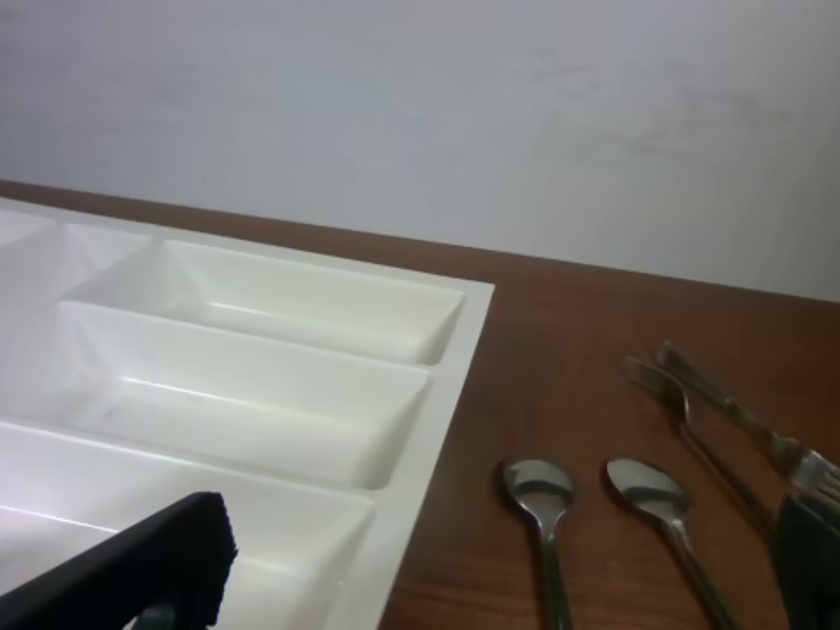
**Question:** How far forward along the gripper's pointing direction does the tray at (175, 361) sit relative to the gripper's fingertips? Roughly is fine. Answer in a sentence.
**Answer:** The remaining forward travel before the fingers are even with the tray at (175, 361) is 24 centimetres.

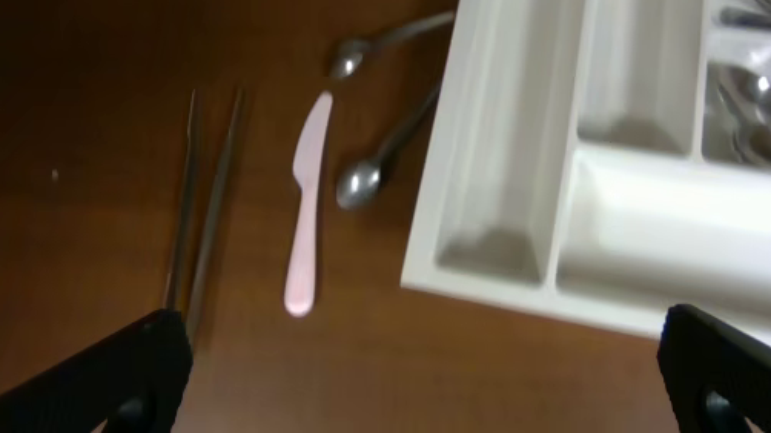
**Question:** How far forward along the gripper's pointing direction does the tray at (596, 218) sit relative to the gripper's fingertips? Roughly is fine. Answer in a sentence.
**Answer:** The remaining forward travel before the fingers are even with the tray at (596, 218) is 24 centimetres.

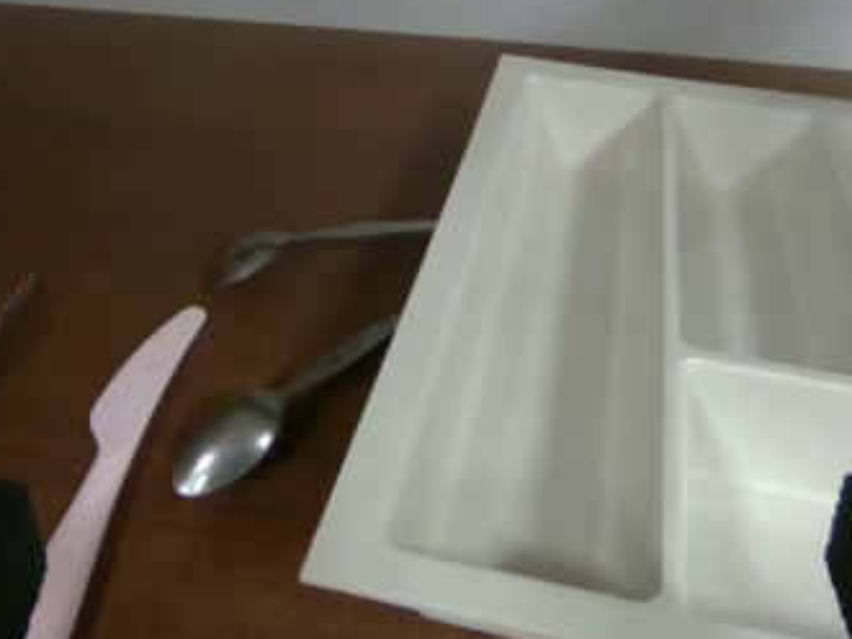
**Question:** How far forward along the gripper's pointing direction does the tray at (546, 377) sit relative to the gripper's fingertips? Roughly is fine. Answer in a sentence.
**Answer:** The remaining forward travel before the fingers are even with the tray at (546, 377) is 21 centimetres.

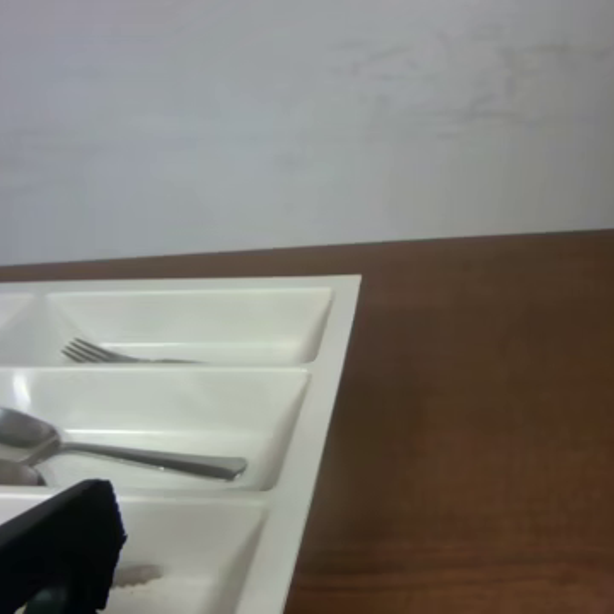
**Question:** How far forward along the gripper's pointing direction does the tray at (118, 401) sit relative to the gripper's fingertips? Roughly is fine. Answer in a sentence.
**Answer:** The remaining forward travel before the fingers are even with the tray at (118, 401) is 23 centimetres.

